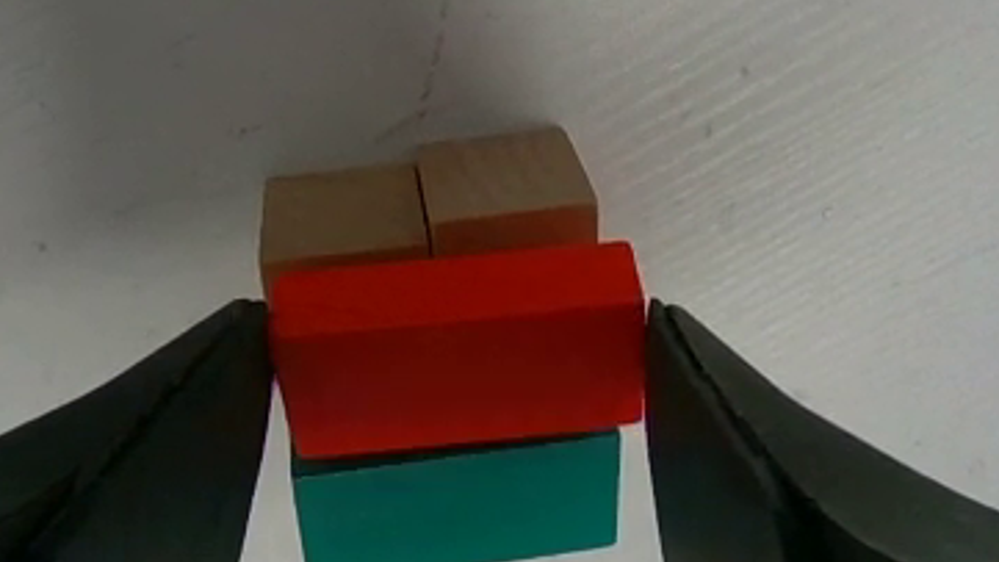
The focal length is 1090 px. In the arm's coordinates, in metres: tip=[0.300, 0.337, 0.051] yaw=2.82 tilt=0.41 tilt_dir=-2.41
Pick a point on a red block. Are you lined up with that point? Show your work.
Red block: at (485, 347)
Where the gripper would land: (455, 325)
Error right in the picture ≈ 0.003 m
Error up in the picture ≈ 0.000 m
Picture right, in the arm's axes = (cos(yaw), sin(yaw)) = (cos(2.82), sin(2.82)) = (-0.949, 0.316)
Picture up, in the arm's axes = (-sin(yaw), cos(yaw)) = (-0.316, -0.949)
Move = error right * picture right + error up * picture up = 0.003 * (-0.949, 0.316) + 0.000 * (-0.316, -0.949) = (-0.003, 0.001) m
Target = tip + move = (0.300, 0.337) + (-0.003, 0.001) = (0.297, 0.338) m
Distance to move = sqrt((-0.003)^2 + 0.001^2) = 0.003 m
Lined up (within 0.02 m)? 0.003 < 0.02, so yes
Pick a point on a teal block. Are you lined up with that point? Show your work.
Teal block: at (380, 519)
Where the gripper would land: (455, 325)
Error right in the picture ≈ -0.012 m
Error up in the picture ≈ -0.034 m
Picture right, in the arm's axes = (cos(yaw), sin(yaw)) = (cos(2.82), sin(2.82)) = (-0.949, 0.316)
Picture up, in the arm's axes = (-sin(yaw), cos(yaw)) = (-0.316, -0.949)
Move = error right * picture right + error up * picture up = -0.012 * (-0.949, 0.316) + (-0.034) * (-0.316, -0.949) = (0.022, 0.028) m
Target = tip + move = (0.300, 0.337) + (0.022, 0.028) = (0.322, 0.365) m
Distance to move = sqrt(0.022^2 + 0.028^2) = 0.036 m
Lined up (within 0.02 m)? 0.036 >= 0.02, so no
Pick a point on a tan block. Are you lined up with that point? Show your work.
Tan block: at (516, 189)
Where the gripper would land: (455, 325)
Error right in the picture ≈ 0.012 m
Error up in the picture ≈ 0.010 m
Picture right, in the arm's axes = (cos(yaw), sin(yaw)) = (cos(2.82), sin(2.82)) = (-0.949, 0.316)
Picture up, in the arm's axes = (-sin(yaw), cos(yaw)) = (-0.316, -0.949)
Move = error right * picture right + error up * picture up = 0.012 * (-0.949, 0.316) + 0.010 * (-0.316, -0.949) = (-0.015, -0.006) m
Target = tip + move = (0.300, 0.337) + (-0.015, -0.006) = (0.285, 0.331) m
Distance to move = sqrt((-0.015)^2 + (-0.006)^2) = 0.016 m
Lined up (within 0.02 m)? 0.016 < 0.02, so yes
